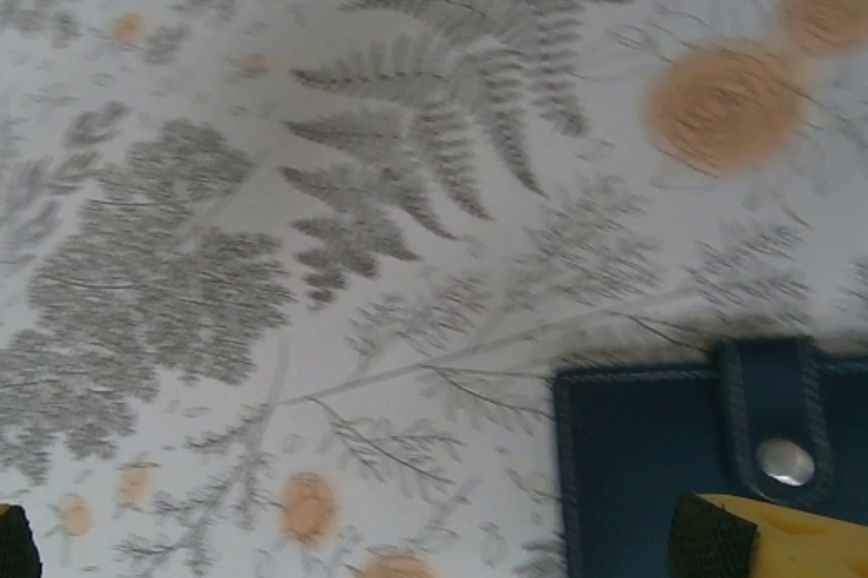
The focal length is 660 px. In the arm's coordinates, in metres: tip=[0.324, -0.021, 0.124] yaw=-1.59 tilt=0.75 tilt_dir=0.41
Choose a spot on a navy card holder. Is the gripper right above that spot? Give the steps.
Navy card holder: at (768, 423)
Where the gripper would land: (485, 479)
Gap right in the image: about 0.074 m
Gap up in the image: about 0.013 m
Image right, in the arm's axes = (cos(yaw), sin(yaw)) = (cos(-1.59), sin(-1.59)) = (-0.019, -1.000)
Image up, in the arm's axes = (-sin(yaw), cos(yaw)) = (1.000, -0.019)
Move = gap right * image right + gap up * image up = 0.074 * (-0.019, -1.000) + 0.013 * (1.000, -0.019) = (0.012, -0.074) m
New position = tip + move = (0.324, -0.021) + (0.012, -0.074) = (0.336, -0.095) m
Distance to move = sqrt(0.012^2 + (-0.074)^2) = 0.075 m
Lined up (within 0.02 m)? 0.075 >= 0.02, so no
